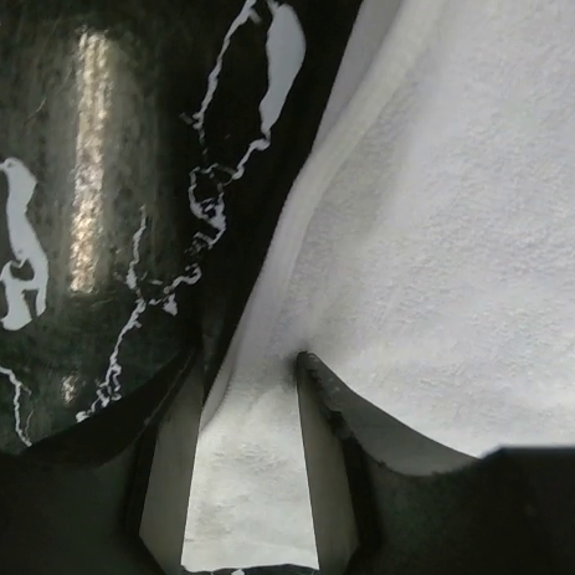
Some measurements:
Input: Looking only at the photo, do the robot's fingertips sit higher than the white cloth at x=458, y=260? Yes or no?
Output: No.
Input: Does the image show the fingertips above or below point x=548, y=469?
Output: Above.
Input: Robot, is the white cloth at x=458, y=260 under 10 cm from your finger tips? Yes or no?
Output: Yes.
